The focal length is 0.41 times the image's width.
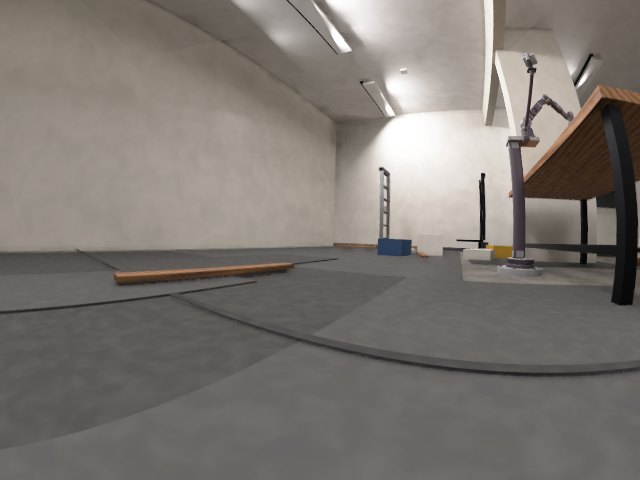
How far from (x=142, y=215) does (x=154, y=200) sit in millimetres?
248

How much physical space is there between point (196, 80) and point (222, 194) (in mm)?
1802

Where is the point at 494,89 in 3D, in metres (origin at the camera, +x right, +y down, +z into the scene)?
(3.106, -2.678, 3.460)

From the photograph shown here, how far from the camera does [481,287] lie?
39.40 inches

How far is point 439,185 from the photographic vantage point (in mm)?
5589

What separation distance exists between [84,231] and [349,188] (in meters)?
5.86

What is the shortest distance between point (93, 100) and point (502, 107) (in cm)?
748.7

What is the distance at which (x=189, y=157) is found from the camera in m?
3.19

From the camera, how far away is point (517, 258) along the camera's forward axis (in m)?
1.48

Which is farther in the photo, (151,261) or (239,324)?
(151,261)

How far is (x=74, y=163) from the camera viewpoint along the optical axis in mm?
1836

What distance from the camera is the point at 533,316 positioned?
537mm

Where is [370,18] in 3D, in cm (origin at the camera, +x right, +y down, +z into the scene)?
(72.9, -319.6, 283.5)

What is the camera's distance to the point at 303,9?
261.1 centimetres

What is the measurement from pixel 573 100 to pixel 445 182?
3.61 meters

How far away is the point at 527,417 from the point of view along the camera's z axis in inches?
7.31

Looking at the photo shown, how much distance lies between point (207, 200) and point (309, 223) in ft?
9.06

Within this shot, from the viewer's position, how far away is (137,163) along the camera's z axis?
99.57 inches

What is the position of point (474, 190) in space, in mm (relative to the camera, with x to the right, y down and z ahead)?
(3465, -1110, 5177)

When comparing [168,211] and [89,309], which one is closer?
[89,309]

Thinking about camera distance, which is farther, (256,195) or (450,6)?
(256,195)

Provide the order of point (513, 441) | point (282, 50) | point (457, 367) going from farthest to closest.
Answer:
point (282, 50)
point (457, 367)
point (513, 441)

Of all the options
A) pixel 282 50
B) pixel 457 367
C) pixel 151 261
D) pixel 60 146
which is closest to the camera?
pixel 457 367
